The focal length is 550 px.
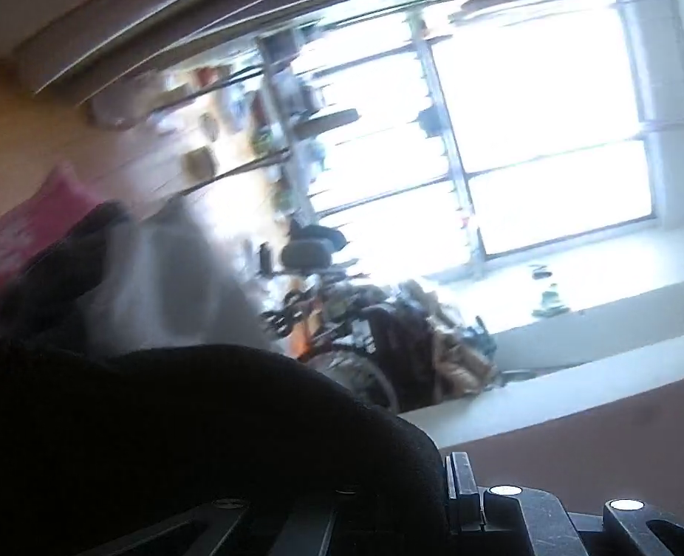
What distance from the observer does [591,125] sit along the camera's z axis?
3.008 metres

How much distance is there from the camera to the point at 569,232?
331.1cm

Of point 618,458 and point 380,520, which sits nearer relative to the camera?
point 380,520

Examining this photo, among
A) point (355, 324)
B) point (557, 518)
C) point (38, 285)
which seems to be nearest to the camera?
point (557, 518)

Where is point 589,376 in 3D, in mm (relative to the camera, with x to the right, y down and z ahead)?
(918, 357, 1902)

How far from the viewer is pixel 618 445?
178.4 centimetres

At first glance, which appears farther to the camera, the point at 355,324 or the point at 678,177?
the point at 678,177

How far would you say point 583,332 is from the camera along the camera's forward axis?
2.466m

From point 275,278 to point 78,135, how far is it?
121.7 cm

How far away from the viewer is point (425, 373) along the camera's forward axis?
7.220ft

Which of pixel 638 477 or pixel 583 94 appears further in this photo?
pixel 583 94

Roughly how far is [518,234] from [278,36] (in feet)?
7.023

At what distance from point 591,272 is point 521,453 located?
1.572 m

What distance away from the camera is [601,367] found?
192.4 centimetres

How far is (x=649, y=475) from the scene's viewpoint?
5.977 feet

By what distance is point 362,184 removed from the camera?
10.680 feet

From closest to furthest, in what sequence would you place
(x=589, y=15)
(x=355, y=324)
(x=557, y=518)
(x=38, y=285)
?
1. (x=557, y=518)
2. (x=38, y=285)
3. (x=355, y=324)
4. (x=589, y=15)

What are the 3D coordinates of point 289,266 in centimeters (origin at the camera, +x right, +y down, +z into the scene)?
(-22.4, -5.2, 238.4)

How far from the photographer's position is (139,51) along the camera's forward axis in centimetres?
125.8

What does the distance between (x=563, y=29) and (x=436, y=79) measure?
0.806m

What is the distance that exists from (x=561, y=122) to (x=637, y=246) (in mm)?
906

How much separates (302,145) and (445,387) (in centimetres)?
108.8

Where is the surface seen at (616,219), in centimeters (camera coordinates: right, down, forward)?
(173.3, -40.9, 324.2)
